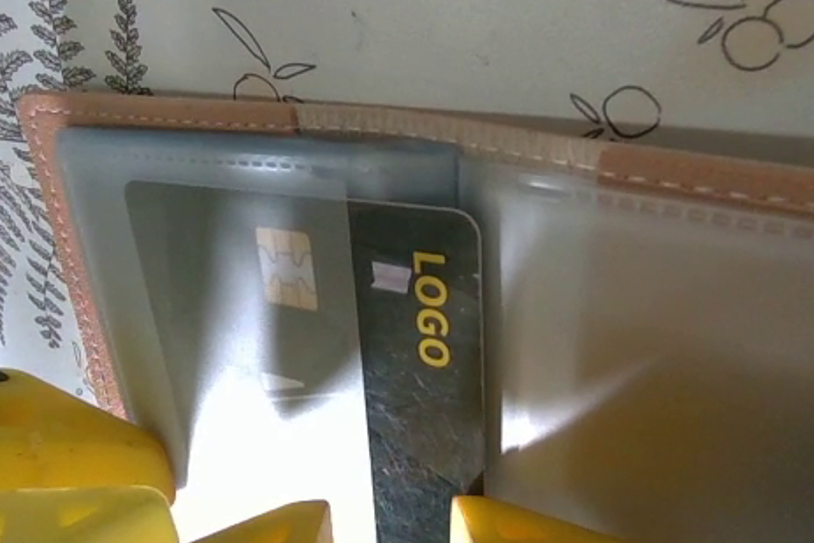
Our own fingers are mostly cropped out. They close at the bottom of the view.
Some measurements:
Figure out the distance from the fingertips to the black credit card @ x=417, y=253. Measure in centimetres. Answer in a sentence.
The black credit card sits 4.0 centimeters from the gripper's fingertips.
Am I, at my fingertips, closer than 8.6 centimeters to the card holder @ x=714, y=331?
Yes.
